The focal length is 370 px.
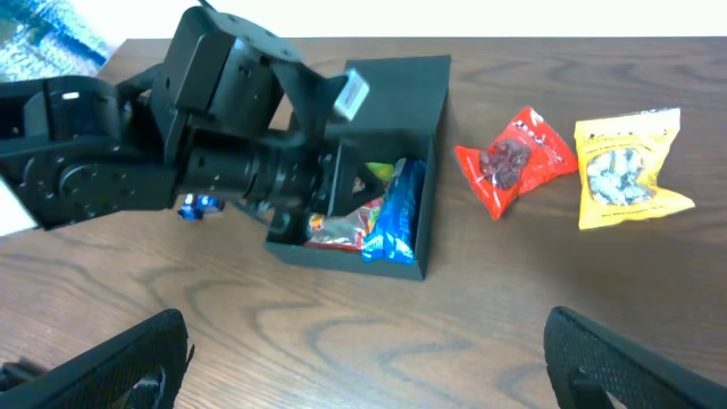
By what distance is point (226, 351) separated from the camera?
1.627 feet

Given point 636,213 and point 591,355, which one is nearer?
point 591,355

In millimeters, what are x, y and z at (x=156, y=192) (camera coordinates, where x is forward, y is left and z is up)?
(227, 126, 6)

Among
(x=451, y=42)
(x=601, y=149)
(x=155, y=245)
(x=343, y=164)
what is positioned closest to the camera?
(x=343, y=164)

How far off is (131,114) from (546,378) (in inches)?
17.92

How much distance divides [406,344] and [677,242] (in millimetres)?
341

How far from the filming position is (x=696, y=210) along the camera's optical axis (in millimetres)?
439

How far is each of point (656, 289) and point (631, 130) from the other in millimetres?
205

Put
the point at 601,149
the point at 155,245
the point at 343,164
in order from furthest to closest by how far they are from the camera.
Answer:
the point at 155,245 → the point at 601,149 → the point at 343,164

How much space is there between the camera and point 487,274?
1.517ft

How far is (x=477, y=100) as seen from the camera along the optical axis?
599 mm

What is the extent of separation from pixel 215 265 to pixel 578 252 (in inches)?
19.92

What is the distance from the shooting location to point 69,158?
0.19 m

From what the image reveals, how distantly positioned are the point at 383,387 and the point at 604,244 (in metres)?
0.32

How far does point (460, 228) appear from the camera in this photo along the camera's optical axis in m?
0.50

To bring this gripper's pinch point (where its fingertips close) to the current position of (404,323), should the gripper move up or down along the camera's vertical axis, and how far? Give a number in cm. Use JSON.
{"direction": "down", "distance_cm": 11.5}

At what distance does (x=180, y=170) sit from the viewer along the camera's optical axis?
23.8cm

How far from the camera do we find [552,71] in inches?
23.31

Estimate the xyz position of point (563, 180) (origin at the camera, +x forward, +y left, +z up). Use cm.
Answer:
(49.8, -27.7, 3.1)

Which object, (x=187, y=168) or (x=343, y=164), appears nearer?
(x=187, y=168)

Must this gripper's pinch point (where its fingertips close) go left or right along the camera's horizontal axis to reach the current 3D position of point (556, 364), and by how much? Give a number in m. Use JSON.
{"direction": "right", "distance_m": 0.047}

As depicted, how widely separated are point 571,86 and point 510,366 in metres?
0.43

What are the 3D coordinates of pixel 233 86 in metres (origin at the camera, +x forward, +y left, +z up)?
(0.226, 0.078, 0.071)

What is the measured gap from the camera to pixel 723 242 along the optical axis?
16.40 inches

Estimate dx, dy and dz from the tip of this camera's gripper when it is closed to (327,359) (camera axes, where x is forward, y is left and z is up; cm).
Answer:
(36.5, 4.0, -16.1)

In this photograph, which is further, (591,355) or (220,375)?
(220,375)

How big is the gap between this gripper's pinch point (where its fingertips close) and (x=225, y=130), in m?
0.19
